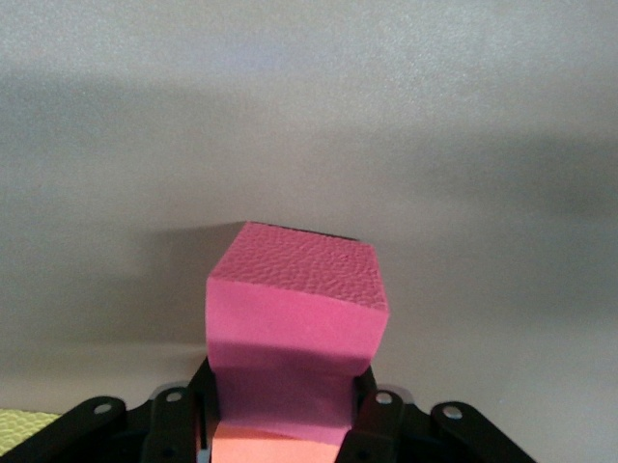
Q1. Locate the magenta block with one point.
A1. (294, 322)

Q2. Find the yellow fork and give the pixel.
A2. No yellow fork in view

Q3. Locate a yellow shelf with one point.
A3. Not found

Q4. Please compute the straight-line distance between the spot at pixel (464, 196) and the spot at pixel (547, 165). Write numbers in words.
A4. Four centimetres

